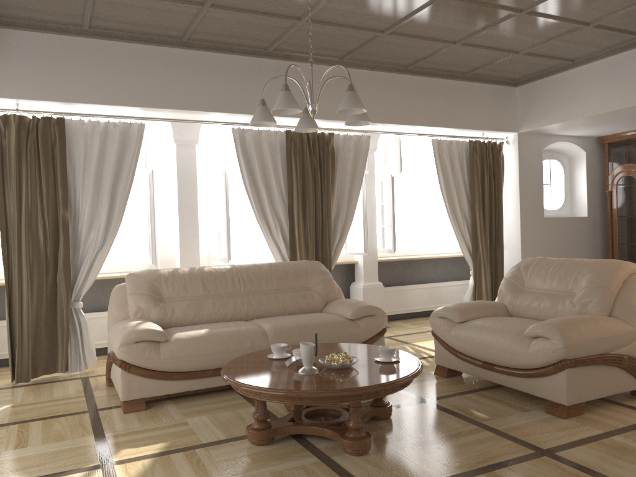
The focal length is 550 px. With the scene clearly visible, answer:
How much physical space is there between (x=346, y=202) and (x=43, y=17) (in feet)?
10.5

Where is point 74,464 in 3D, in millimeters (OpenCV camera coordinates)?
(-1260, 1167, 2846)

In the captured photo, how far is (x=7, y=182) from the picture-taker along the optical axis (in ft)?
14.8

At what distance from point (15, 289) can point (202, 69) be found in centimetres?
249

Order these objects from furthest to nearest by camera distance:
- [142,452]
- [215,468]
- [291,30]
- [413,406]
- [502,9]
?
[291,30]
[502,9]
[413,406]
[142,452]
[215,468]

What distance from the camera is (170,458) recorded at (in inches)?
113

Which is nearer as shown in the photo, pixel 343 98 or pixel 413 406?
pixel 343 98

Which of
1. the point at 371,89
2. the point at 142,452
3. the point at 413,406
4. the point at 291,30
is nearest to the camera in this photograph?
the point at 142,452

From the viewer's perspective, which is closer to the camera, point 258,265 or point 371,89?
point 258,265

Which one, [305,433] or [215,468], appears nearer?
[215,468]

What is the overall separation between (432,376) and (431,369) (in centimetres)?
21

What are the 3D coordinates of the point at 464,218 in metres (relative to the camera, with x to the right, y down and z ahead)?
(1.78, -0.25, 6.69)

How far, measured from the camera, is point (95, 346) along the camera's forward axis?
5.39m

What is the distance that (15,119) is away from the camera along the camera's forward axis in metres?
4.46

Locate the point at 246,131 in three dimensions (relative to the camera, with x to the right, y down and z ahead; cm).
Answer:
(-71, -106, 544)

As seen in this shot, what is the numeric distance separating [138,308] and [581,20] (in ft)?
14.4

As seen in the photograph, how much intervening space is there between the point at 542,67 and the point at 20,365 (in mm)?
5946

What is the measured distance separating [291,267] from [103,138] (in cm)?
201

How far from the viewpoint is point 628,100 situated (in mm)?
5486

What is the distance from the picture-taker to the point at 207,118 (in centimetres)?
537

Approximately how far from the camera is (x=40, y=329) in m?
4.59

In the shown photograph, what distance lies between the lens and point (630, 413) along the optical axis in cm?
333

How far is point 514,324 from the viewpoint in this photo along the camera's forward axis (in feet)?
12.4
